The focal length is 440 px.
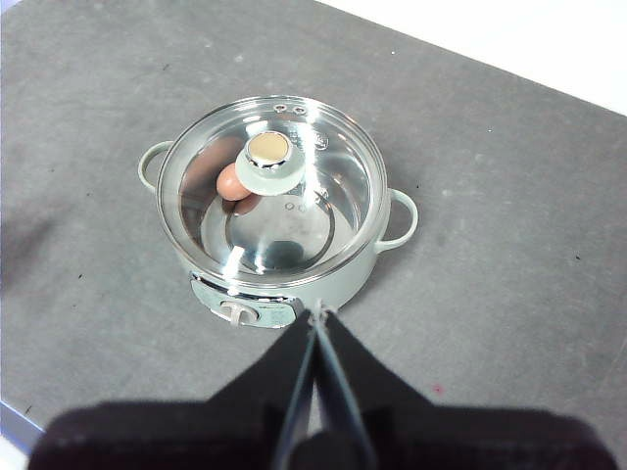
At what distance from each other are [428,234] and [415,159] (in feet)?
0.413

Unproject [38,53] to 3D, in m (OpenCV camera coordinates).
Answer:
(-0.476, -0.304, 0.744)

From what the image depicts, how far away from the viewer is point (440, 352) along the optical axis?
514 millimetres

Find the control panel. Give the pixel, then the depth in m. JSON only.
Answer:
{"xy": [242, 310], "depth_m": 0.431}

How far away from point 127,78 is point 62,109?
110 mm

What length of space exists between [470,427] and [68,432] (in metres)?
0.049

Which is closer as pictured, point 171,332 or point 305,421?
point 305,421

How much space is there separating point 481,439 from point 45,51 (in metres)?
0.910

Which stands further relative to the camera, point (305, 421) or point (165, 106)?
point (165, 106)

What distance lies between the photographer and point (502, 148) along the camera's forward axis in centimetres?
65.8

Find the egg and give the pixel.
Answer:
(232, 181)

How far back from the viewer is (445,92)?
2.339ft

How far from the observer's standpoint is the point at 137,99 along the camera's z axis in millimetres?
699

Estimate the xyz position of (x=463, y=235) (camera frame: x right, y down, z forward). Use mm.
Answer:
(190, 3, 589)

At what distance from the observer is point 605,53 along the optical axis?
64.6cm

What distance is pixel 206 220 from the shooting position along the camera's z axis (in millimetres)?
527

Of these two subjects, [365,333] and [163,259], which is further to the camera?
[163,259]

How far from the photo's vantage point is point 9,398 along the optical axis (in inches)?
18.97

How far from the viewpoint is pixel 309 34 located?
780mm
